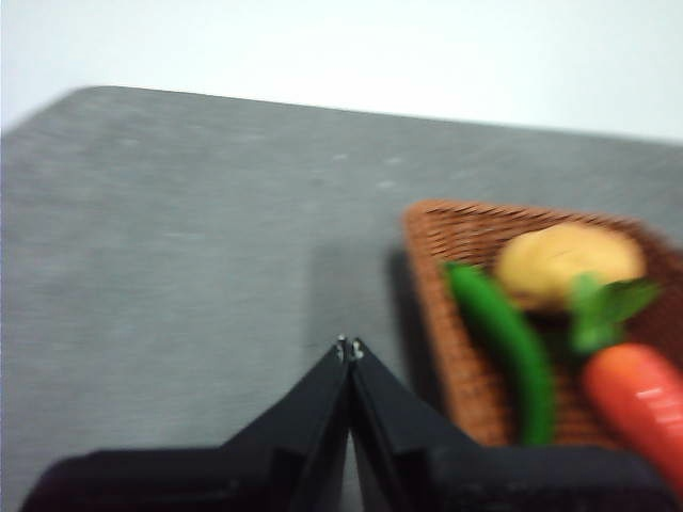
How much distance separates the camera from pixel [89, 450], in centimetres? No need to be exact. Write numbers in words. twenty-three centimetres
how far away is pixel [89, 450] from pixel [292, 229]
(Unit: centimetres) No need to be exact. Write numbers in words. twenty-four centimetres
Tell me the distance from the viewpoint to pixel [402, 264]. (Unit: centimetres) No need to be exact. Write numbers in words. forty centimetres
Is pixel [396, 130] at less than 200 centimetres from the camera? yep
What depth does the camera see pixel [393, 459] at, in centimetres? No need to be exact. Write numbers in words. seven centimetres
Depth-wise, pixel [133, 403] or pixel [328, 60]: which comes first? pixel [133, 403]
